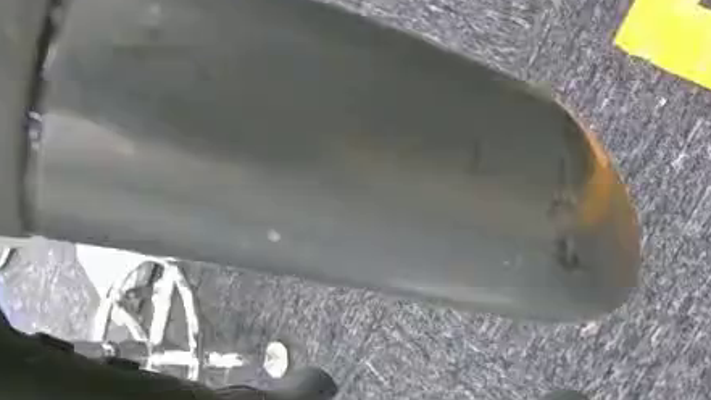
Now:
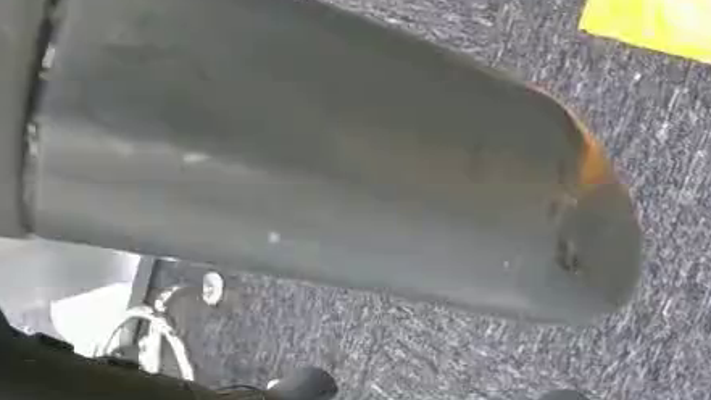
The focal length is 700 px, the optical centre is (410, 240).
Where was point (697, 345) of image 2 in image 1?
[679, 376]
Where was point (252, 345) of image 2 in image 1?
[258, 305]
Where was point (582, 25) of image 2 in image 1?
[617, 40]
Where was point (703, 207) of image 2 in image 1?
[706, 242]
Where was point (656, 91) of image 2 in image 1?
[679, 119]
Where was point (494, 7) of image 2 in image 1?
[534, 9]
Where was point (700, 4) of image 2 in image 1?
out of view
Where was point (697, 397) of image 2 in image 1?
out of view
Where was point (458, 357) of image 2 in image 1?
[450, 349]
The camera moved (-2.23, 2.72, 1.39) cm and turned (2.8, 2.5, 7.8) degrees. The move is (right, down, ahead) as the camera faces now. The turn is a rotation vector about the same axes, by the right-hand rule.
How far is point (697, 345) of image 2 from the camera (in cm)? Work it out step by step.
Match in image 1: (679, 376)
Lens distortion: small
With the camera's turn undone = (679, 376) rotated by (-2.8, -2.5, -7.8) degrees = (665, 374)
Parallax in x = 665 − 697 = -32 px
Pixels from centre = 665 − 410 = 255 px
Depth = (focal length × move right − pixels from centre × move ahead) ÷ parallax = (700 × (-2.23) − 255 × 1.39) ÷ (-32) = (-1561 − 354.45) ÷ (-32) = -1915.45 ÷ (-32) = 59.9 cm
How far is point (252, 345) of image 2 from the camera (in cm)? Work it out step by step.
Match in image 1: (258, 305)
Lens distortion: small
With the camera's turn undone = (258, 305) rotated by (-2.8, -2.5, -7.8) degrees = (237, 363)
Parallax in y = 363 − 345 = 18 px
Pixels from centre = 363 − 240 = 123 px
Depth = (focal length × move down − pixels from centre × move ahead) ÷ parallax = (700 × 2.72 − 123 × 1.39) ÷ 18 = (1904 − 170.97) ÷ 18 = 1733.03 ÷ 18 = 96.3 cm
